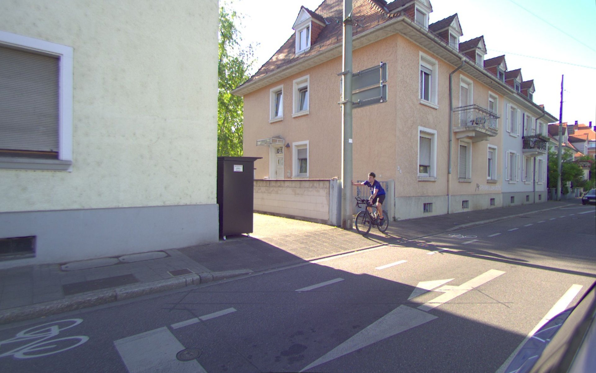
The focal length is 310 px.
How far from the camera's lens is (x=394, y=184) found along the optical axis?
12.0 meters

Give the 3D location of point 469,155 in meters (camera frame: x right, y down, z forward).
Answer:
(9.71, -1.47, 17.03)

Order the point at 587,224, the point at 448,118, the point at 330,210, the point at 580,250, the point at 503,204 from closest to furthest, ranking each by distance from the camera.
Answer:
the point at 580,250 → the point at 330,210 → the point at 587,224 → the point at 448,118 → the point at 503,204

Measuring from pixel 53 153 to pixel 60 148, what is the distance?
176mm

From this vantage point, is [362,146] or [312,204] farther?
[362,146]

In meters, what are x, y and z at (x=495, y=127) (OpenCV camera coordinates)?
(10.76, -2.86, 16.47)

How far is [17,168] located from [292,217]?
7.96 metres

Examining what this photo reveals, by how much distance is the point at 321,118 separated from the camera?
15.3 m

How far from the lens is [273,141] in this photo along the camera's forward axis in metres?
17.0

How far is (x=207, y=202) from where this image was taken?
7.07 meters

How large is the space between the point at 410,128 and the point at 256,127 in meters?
10.2

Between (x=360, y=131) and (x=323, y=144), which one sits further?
(x=323, y=144)

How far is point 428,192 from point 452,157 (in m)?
2.65

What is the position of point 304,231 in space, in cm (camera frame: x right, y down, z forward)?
(30, 132, 869)

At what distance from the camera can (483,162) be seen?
18.0m

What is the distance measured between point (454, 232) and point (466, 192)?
7369 millimetres

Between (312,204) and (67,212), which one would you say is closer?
(67,212)

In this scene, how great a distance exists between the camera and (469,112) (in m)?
15.0

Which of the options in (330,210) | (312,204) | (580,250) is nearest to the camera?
(580,250)

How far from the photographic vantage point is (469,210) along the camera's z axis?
15802mm

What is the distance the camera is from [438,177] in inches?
559

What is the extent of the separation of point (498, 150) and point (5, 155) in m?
23.0

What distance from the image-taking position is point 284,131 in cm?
1754
